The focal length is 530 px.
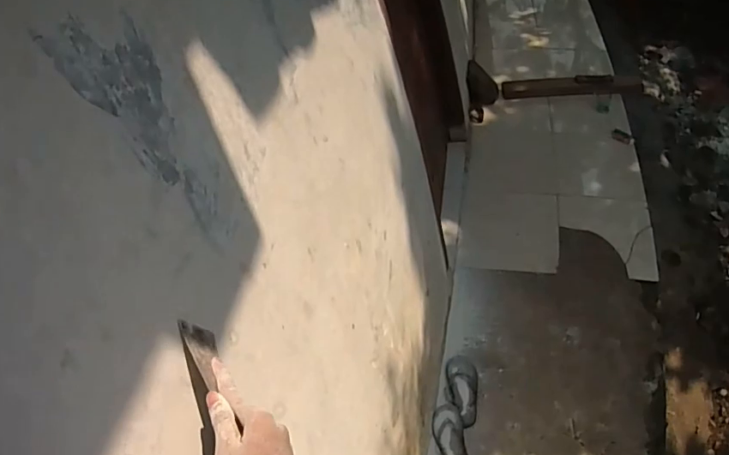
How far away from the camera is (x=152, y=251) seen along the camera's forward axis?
40.7 centimetres

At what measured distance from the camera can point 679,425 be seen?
1754mm

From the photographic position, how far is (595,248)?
6.360 ft

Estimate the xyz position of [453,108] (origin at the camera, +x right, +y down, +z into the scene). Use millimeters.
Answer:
(420, -559, 2400)

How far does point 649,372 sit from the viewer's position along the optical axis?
1.54m

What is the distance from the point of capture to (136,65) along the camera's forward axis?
1.275ft

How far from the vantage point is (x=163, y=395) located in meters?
0.41

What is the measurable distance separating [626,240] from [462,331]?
2.506 feet

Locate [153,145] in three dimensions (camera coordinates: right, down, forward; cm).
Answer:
(-17.1, -7.3, 41.0)

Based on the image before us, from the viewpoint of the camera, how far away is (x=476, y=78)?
264.5cm

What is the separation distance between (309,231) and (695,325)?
216.5 cm

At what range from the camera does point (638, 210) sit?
1.99m

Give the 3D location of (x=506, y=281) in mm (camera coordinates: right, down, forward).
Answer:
(531, 186, 1916)

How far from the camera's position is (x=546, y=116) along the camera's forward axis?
246.9 cm
